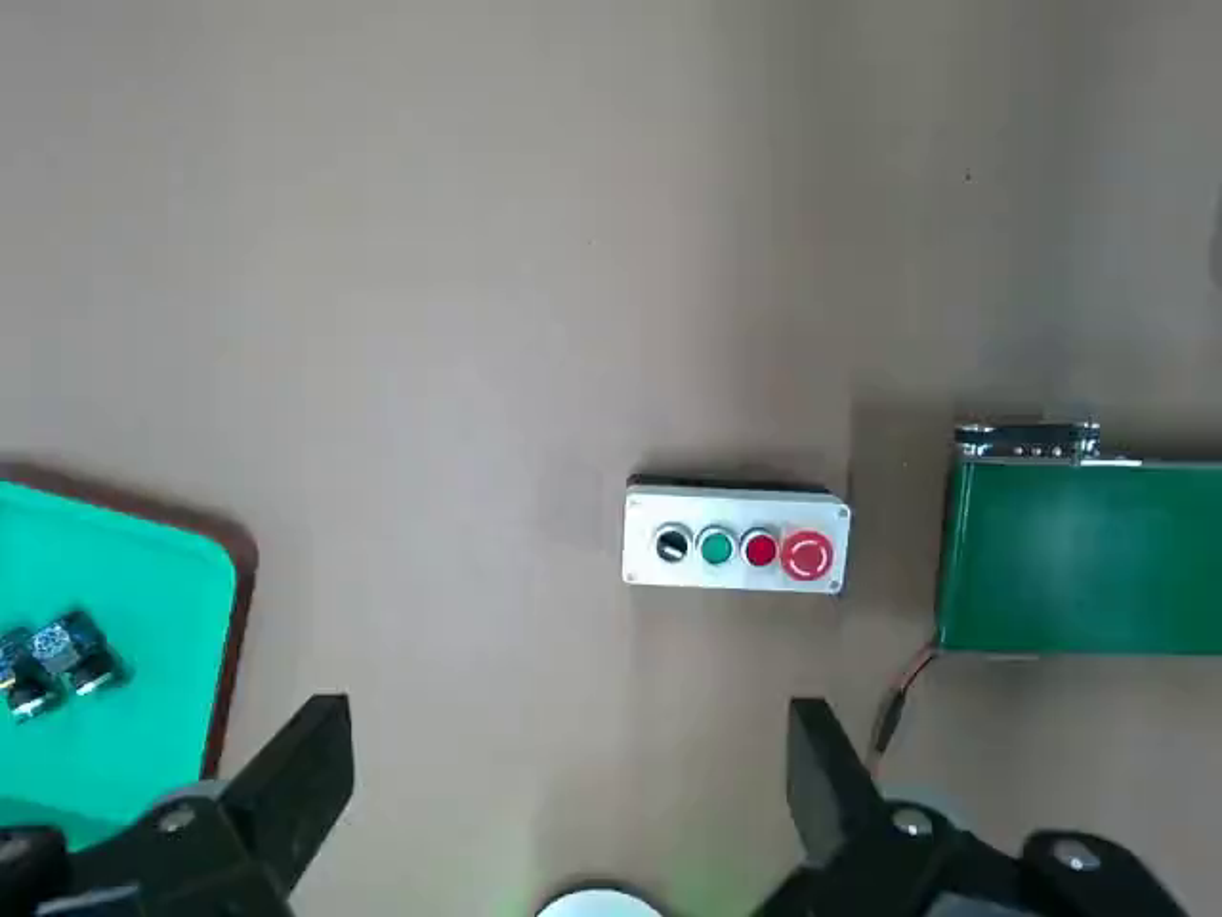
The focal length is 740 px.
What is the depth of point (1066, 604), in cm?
56.7
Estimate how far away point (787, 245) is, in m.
0.582
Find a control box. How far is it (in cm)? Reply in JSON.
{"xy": [697, 535], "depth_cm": 55.9}
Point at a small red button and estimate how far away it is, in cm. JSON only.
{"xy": [808, 553], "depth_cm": 54.7}
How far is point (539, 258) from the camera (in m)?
0.587
